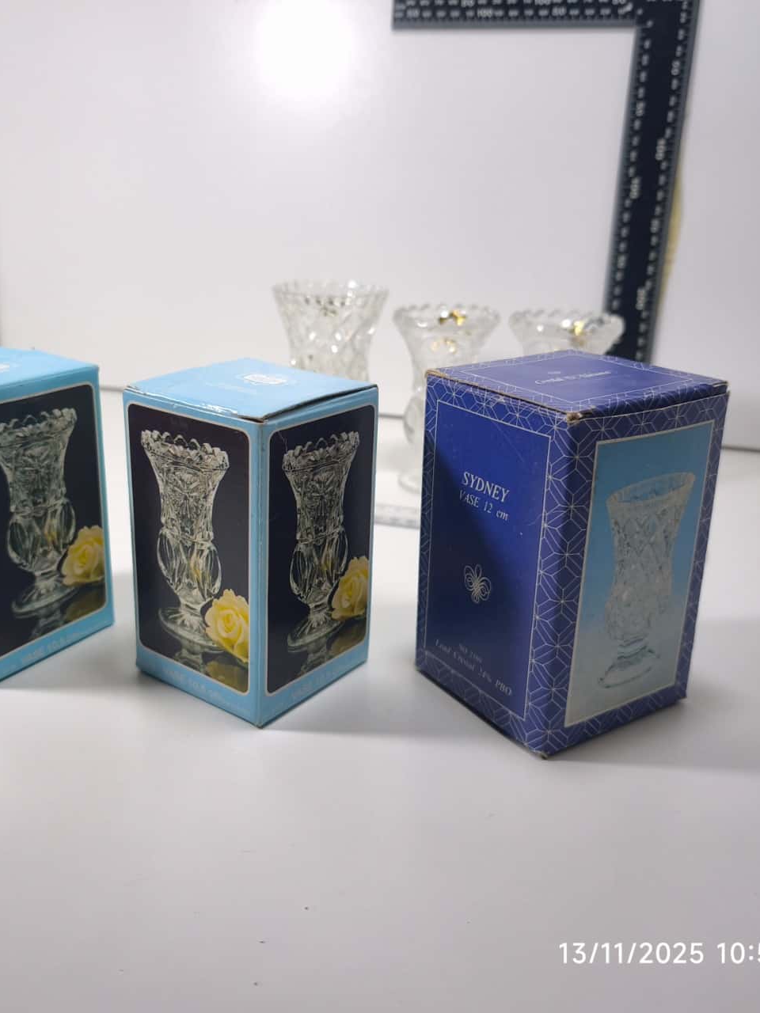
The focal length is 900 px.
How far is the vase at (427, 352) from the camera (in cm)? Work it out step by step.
Opposite edges: (485, 306), (402, 485)
Physical size ≈ 12.8 cm
Apparent size = √((485 − 402)² + (485 − 306)²) = 197 px
Depth = focal length × physical size ÷ apparent size = 900 × 12.8 ÷ 197 = 58.5 cm
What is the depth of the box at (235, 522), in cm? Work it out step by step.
Opposite edges: (255, 360), (255, 727)
Physical size ≈ 14.1 cm
Apparent size = 727 − 360 = 367 px
Depth = focal length × physical size ÷ apparent size = 900 × 14.1 ÷ 367 = 34.6 cm
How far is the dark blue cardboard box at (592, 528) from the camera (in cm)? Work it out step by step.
Opposite edges: (561, 351), (561, 751)
Physical size ≈ 14.9 cm
Apparent size = 751 − 351 = 400 px
Depth = focal length × physical size ÷ apparent size = 900 × 14.9 ÷ 400 = 33.5 cm
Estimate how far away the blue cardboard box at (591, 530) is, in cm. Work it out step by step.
Opposite edges: (555, 352), (555, 754)
Physical size ≈ 14.9 cm
Apparent size = 754 − 352 = 402 px
Depth = focal length × physical size ÷ apparent size = 900 × 14.9 ÷ 402 = 33.4 cm
